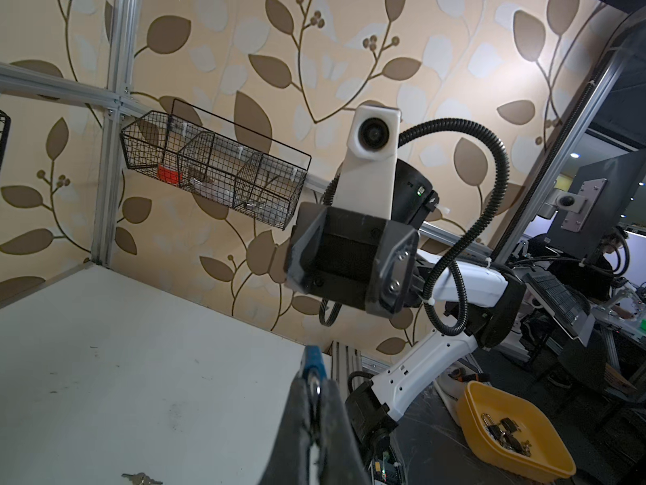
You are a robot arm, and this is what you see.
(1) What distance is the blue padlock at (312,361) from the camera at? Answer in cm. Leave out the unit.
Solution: 10.9
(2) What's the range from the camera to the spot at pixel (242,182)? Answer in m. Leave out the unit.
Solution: 0.599
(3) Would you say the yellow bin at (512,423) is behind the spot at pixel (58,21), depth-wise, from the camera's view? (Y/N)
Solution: Y
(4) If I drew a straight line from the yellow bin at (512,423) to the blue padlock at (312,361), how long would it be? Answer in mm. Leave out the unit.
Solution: 908
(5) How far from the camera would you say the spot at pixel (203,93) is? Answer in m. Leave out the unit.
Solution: 0.655
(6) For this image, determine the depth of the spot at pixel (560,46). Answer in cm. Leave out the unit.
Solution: 59.7
